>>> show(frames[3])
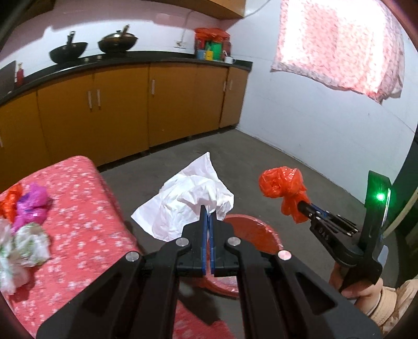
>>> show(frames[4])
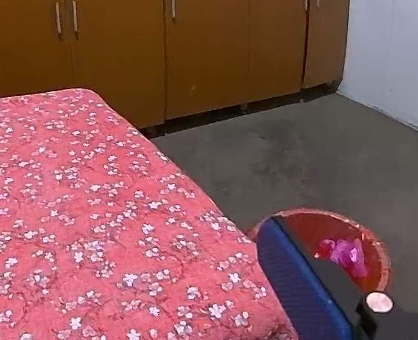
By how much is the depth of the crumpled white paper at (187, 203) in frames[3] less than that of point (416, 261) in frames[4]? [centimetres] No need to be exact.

88

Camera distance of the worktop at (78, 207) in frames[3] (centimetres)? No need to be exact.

21

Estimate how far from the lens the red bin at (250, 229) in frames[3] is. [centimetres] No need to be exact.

54

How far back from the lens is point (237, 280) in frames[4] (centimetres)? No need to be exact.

31

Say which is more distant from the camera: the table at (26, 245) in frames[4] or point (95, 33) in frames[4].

point (95, 33) in frames[4]

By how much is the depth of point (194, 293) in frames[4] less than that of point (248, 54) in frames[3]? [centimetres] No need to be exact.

113

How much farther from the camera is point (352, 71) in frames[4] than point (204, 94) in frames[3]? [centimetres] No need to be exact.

73

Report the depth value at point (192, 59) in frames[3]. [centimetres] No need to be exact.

101

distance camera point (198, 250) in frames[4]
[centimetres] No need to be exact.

34

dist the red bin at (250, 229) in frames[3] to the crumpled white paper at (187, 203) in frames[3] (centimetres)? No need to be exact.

48

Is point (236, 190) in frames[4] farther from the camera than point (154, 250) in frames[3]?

yes

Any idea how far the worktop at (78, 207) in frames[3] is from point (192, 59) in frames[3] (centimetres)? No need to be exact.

122

